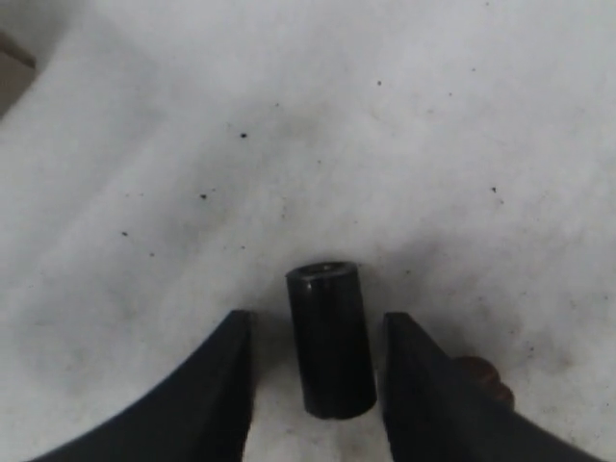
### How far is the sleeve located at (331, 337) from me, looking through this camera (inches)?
Maybe 4.5 in.

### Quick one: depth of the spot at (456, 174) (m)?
Estimated at 0.131 m.

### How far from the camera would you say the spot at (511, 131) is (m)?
0.132 m, roughly.

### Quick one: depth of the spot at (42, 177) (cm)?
About 11.9 cm.

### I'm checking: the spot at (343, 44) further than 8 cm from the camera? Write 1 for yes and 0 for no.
1

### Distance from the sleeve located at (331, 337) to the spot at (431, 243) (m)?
Just about 0.039 m.

